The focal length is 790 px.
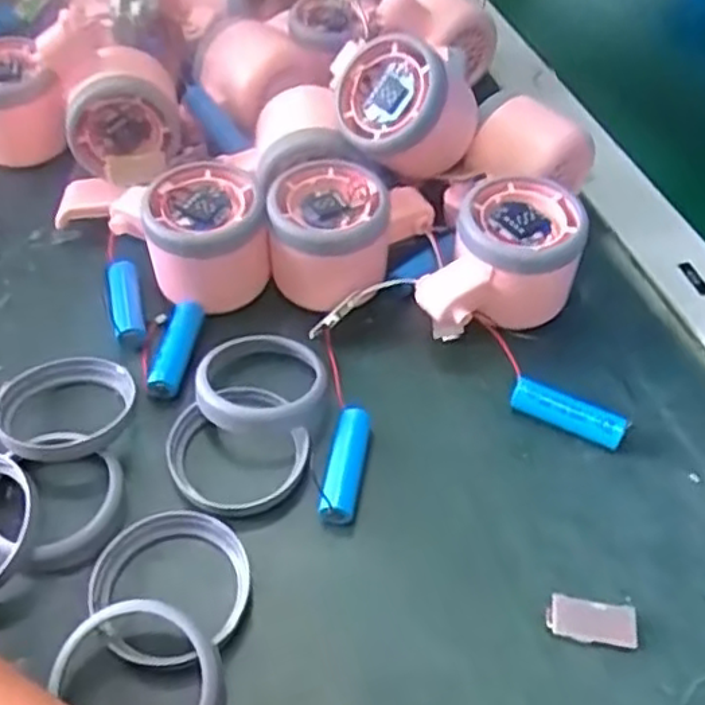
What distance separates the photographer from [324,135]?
0.393 metres

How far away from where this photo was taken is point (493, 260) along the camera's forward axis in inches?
13.91

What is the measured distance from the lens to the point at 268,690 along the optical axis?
0.285 meters

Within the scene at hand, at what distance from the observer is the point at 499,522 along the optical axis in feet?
1.066

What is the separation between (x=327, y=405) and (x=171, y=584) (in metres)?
0.096

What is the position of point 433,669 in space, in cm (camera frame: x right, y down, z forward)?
(2.9, 11.3, 28.5)

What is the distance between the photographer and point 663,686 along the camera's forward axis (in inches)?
11.22

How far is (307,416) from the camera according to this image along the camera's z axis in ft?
1.105

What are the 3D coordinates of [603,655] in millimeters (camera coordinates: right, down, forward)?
(91, 110, 291)

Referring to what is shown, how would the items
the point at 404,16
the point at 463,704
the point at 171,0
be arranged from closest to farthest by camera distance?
the point at 463,704 < the point at 404,16 < the point at 171,0

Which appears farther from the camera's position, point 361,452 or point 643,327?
point 643,327

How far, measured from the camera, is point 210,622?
29.0 centimetres

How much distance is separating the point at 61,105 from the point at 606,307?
0.306 metres

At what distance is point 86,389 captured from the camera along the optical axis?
1.187 ft

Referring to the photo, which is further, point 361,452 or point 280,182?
point 280,182

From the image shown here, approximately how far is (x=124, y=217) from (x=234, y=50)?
0.135m

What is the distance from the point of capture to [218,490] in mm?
337

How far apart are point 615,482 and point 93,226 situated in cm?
29.0

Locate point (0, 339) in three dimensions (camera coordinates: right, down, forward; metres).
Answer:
(-0.169, -0.006, 0.379)

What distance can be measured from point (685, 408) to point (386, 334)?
0.461 ft

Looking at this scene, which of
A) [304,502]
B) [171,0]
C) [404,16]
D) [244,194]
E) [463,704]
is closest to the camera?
[463,704]

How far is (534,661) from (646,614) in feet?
0.154
